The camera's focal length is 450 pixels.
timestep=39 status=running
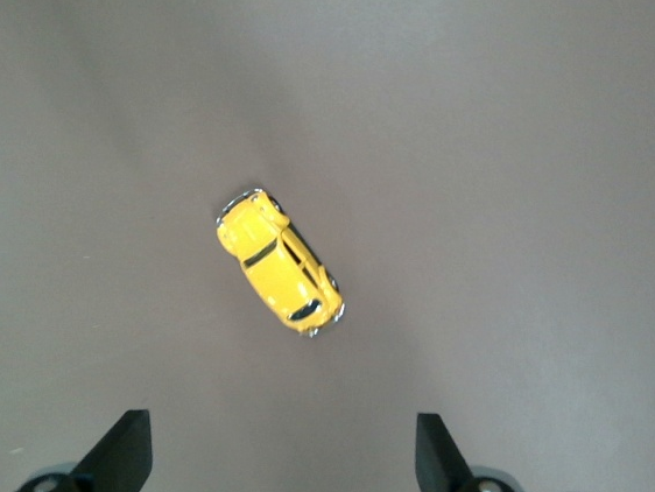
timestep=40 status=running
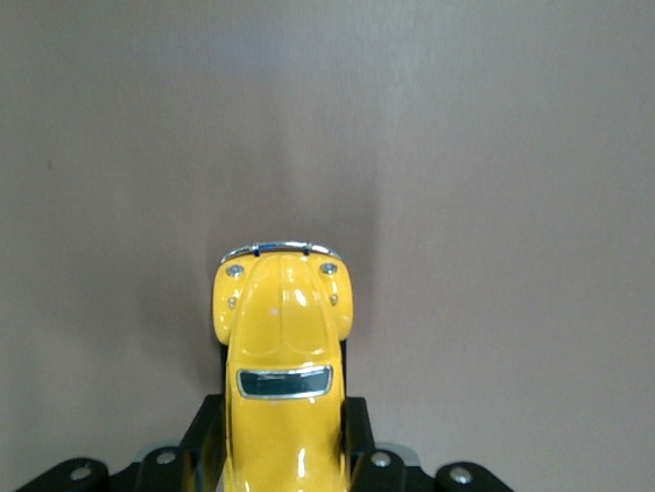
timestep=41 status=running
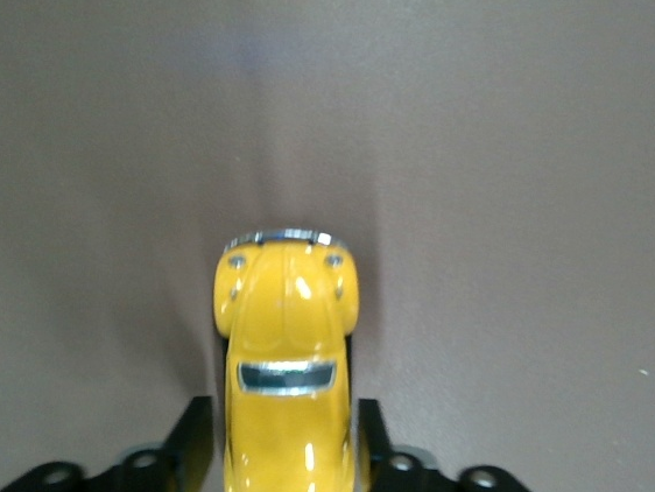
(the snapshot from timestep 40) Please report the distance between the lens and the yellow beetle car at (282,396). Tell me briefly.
From the lens, the yellow beetle car at (282,396) is about 12.8 cm away.
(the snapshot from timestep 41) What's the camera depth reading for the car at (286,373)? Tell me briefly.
Measured from the camera, the car at (286,373) is 13.5 cm away.
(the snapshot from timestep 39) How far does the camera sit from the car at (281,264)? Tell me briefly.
Looking through the camera, the car at (281,264) is about 29.7 cm away.
